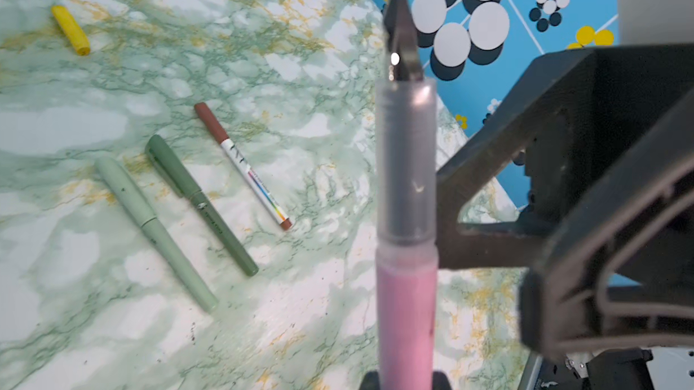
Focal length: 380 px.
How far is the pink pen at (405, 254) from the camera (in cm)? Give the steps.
Real size ≈ 1.1 cm
Edge pixels: (376, 254), (437, 254)
Size in pixels = 437 - 376 = 61 px
Distance from the camera = focal length * real size / size in pixels = 380 * 1.1 / 61 = 6.9 cm
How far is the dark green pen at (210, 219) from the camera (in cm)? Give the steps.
Real size ≈ 13.6 cm
Edge pixels: (149, 140), (253, 274)
Size in pixels = sqrt((253 - 149)^2 + (274 - 140)^2) = 170 px
Distance from the camera = focal length * real size / size in pixels = 380 * 13.6 / 170 = 30.4 cm
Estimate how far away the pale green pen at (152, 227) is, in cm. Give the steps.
Real size ≈ 13.6 cm
Edge pixels: (101, 157), (212, 309)
Size in pixels = sqrt((212 - 101)^2 + (309 - 157)^2) = 188 px
Distance from the camera = focal length * real size / size in pixels = 380 * 13.6 / 188 = 27.5 cm
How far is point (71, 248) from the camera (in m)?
0.256
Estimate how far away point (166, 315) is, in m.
0.272
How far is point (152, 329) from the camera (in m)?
0.263
